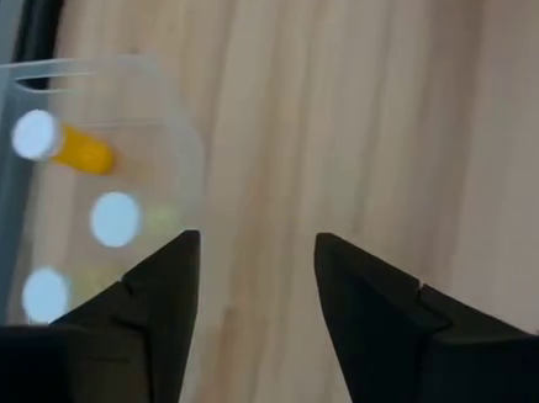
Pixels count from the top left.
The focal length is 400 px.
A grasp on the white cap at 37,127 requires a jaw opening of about 2 centimeters.
